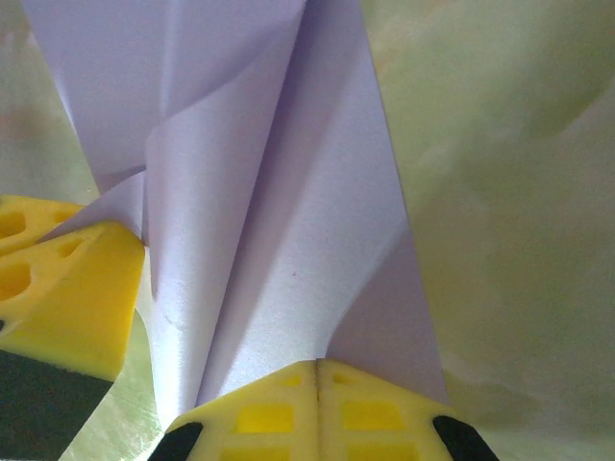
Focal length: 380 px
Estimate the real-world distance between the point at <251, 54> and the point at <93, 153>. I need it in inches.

2.9 in

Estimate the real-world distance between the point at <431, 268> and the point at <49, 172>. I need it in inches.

5.7 in

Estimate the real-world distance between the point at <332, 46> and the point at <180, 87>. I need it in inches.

1.7 in

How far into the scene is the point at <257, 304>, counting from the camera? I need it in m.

0.098 m

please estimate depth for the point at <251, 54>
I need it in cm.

7.4 cm

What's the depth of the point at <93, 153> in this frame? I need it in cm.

12.0 cm

